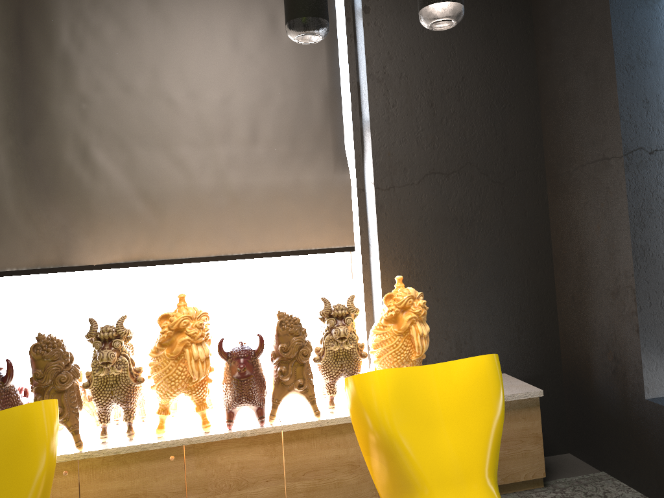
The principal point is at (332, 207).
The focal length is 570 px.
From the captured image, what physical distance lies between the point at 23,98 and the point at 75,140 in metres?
0.35

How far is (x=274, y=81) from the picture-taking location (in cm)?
346

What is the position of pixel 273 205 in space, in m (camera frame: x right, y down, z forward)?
(-0.35, -0.01, 3.40)

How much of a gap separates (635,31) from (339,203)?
183 cm

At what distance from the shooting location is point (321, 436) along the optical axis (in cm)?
277

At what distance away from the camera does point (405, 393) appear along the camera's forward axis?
2.16 metres

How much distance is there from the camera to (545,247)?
3.52 m

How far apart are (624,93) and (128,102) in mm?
2663

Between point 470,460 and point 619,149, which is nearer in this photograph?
point 470,460

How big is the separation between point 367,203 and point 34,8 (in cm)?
218

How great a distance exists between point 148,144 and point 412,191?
1550mm

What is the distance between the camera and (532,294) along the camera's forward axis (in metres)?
3.48

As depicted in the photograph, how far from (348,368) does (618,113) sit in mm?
1867

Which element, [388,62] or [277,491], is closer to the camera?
[277,491]

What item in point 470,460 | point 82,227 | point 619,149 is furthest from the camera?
point 82,227

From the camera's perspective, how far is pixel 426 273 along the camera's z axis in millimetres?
3349

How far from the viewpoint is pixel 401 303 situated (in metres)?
2.79

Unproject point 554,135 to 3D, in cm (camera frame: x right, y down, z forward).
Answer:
(133, -43, 345)

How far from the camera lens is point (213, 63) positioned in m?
3.39

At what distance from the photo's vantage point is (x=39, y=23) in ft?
10.4

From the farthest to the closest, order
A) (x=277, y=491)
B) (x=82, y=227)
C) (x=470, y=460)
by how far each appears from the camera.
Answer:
1. (x=82, y=227)
2. (x=277, y=491)
3. (x=470, y=460)

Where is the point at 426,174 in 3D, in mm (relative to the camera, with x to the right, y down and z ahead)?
(557, -197, 3388)
